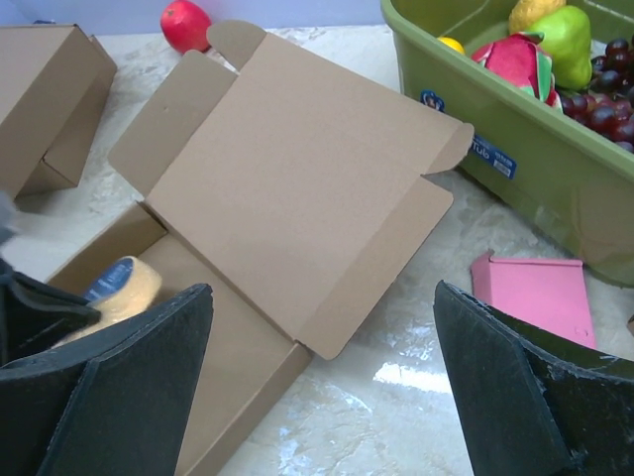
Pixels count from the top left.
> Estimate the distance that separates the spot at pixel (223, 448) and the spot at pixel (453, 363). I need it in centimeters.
27.1cm
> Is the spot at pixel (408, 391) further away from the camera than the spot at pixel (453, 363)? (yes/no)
yes
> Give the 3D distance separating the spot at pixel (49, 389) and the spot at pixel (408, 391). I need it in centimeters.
33.6cm
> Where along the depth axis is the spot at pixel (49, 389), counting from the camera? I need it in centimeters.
6.1cm
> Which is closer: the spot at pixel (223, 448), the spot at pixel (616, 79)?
the spot at pixel (223, 448)
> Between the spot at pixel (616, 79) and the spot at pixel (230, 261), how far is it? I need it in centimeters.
44.4cm
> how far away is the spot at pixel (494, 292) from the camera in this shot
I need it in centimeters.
35.2cm
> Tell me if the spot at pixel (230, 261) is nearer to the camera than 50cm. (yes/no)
yes
